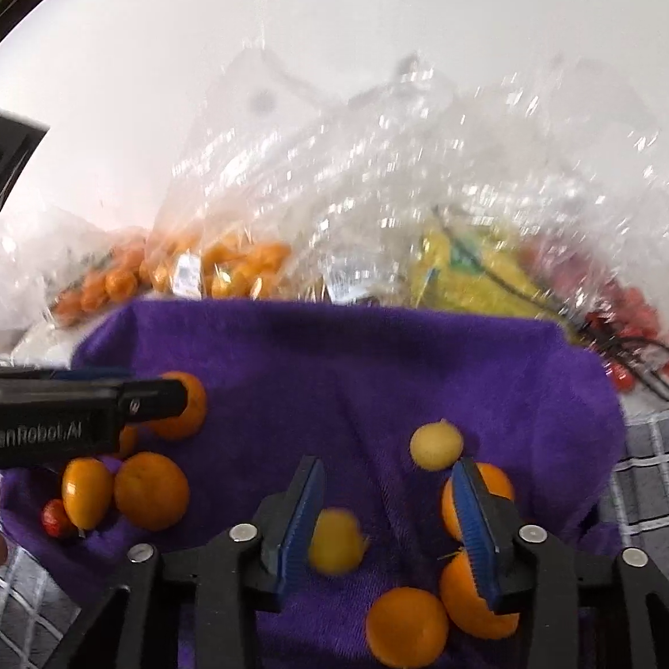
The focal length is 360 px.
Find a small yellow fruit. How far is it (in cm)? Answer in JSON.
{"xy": [437, 445], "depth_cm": 16.4}
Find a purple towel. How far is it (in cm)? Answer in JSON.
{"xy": [338, 385], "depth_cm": 21.2}
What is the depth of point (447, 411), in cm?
19.7
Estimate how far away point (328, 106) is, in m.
0.222
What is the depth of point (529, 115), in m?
0.124
